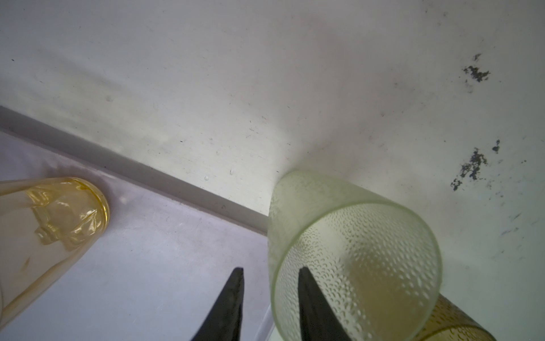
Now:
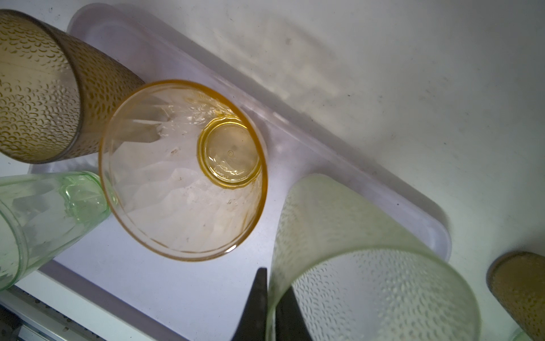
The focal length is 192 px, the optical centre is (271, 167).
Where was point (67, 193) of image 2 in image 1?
out of view
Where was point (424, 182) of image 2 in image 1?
[268, 207]
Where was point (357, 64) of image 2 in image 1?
[181, 113]
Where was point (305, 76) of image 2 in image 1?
[134, 129]
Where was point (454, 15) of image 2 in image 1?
[255, 65]
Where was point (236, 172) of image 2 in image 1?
hidden
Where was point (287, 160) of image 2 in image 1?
[134, 209]
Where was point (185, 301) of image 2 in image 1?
out of view
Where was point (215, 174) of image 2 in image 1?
hidden
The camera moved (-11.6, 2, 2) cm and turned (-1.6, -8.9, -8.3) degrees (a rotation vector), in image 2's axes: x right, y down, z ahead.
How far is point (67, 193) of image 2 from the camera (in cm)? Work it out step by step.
Match in image 1: out of view, so can't triangulate
Depth ≈ 16.0 cm
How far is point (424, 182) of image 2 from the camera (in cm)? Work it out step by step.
Match in image 1: (268, 207)
Lens distortion: small
Without the rotation = (268, 207) rotated by (1.6, 8.9, 8.3) degrees = (292, 203)
Parallax in x = 292 - 424 = -132 px
Pixels from centre = 292 - 271 = 21 px
Depth = (focal length * move right - pixels from centre * move ahead) / parallax = (192 * (-11.6) - 21 * 2) / (-132) = (-2227.2 - 42) / (-132) = -2269.2 / (-132) = 17.2 cm
